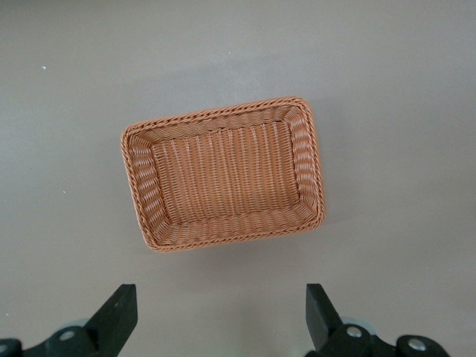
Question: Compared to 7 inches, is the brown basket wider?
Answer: yes

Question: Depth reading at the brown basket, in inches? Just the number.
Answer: 22.8

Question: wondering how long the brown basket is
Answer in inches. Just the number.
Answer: 13.5

